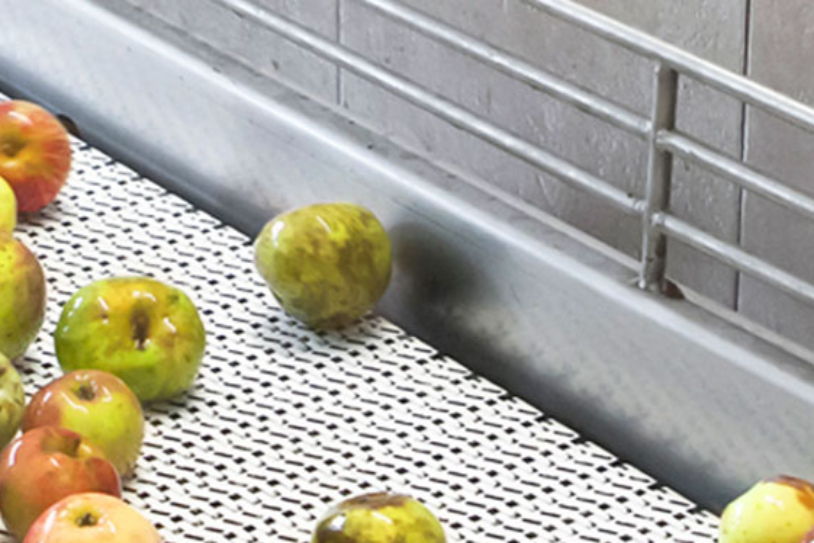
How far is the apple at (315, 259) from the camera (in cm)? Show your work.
Edges: (254, 264), (393, 264)
Real size ≈ 6.7 cm
Size in the image = 393 − 254 = 139 px
Focal length ≈ 4000 px
Depth = focal length × real size ÷ size in the image = 4000 × 6.7 ÷ 139 = 192.8 cm
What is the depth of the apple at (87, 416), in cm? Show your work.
Edges: (30, 398), (141, 453)
Real size ≈ 5.8 cm
Size in the image = √((141 − 30)² + (453 − 398)²) = 124 px
Depth = focal length × real size ÷ size in the image = 4000 × 5.8 ÷ 124 = 187.1 cm
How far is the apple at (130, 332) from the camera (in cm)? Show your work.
Edges: (53, 340), (206, 340)
Real size ≈ 7.3 cm
Size in the image = 206 − 53 = 153 px
Depth = focal length × real size ÷ size in the image = 4000 × 7.3 ÷ 153 = 190.8 cm
